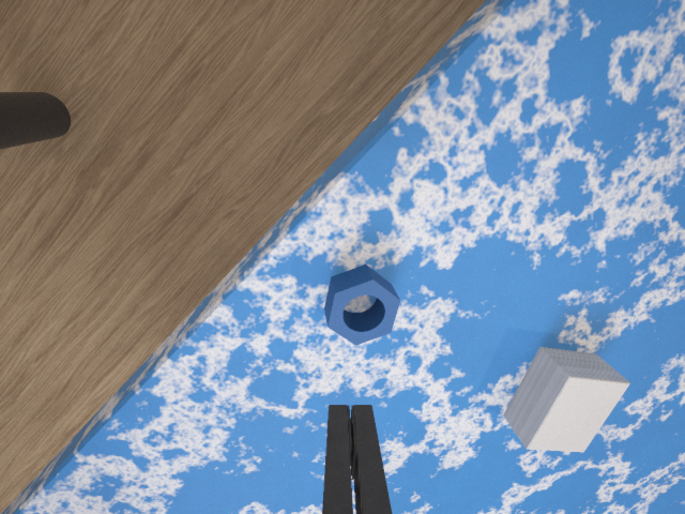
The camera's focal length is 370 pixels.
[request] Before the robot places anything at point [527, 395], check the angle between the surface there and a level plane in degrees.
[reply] 90°.
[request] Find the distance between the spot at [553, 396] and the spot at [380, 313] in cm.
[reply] 11.5 centimeters.
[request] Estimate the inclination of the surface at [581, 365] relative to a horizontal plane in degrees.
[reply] 90°.
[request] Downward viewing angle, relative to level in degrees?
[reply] 64°.
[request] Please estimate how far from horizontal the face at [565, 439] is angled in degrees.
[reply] 0°.
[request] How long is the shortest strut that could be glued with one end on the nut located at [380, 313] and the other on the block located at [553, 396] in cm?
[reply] 10.4 centimeters.
